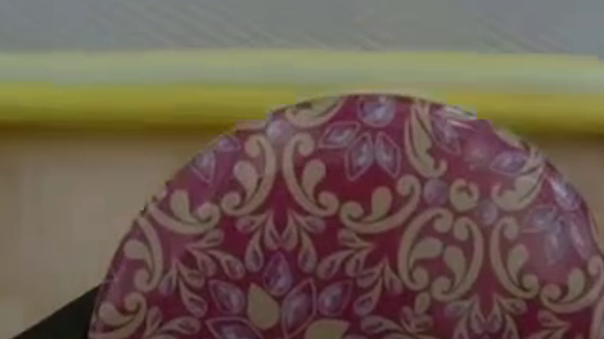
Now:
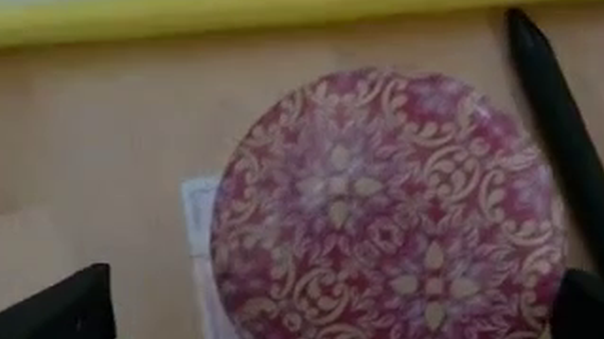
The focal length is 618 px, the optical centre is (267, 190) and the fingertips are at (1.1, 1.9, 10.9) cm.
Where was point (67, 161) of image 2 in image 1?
[42, 254]
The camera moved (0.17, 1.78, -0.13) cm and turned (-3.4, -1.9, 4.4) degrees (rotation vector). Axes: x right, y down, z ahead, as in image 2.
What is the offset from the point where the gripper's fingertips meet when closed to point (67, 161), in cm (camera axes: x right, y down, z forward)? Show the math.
Same point in image 1: (42, 254)
Lens distortion: small
Corrected for the turn = (42, 254) rotated by (3.4, 1.9, -4.4) degrees = (70, 233)
Parallax in y = 233 - 161 = 72 px
Pixels from centre = 233 - 190 = 43 px
Depth = (focal length * move down - pixels from centre * move ahead) / parallax = (618 * 1.78 - 43 * (-0.13)) / 72 = (1100.04 - (-5.59)) / 72 = 1105.63 / 72 = 15.4 cm
Right of the camera = (x - centre x) * depth / focal length = (67 - 267) * 15.4 / 618 = -5.0 cm
Down from the camera = (y - centre y) * depth / focal length = (161 - 190) * 15.4 / 618 = -0.7 cm
Offset = (right, down, depth) - fingertips = (-5.0, -0.7, 15.4) - (1.1, 1.9, 10.9) = (-6.1, -2.6, 4.5) cm
Would closing now pinch that exact spot? no
